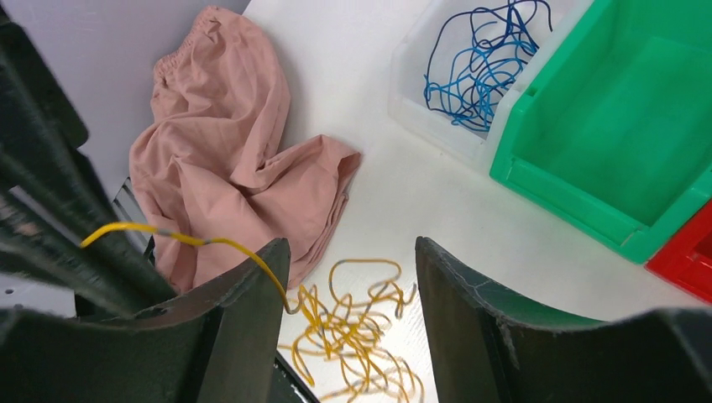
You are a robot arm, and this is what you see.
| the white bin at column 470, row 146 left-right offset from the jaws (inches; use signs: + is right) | 4 |
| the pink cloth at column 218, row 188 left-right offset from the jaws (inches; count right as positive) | -6 |
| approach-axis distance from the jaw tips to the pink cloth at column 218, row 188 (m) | 0.21 |
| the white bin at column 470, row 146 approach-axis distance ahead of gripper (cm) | 15 |
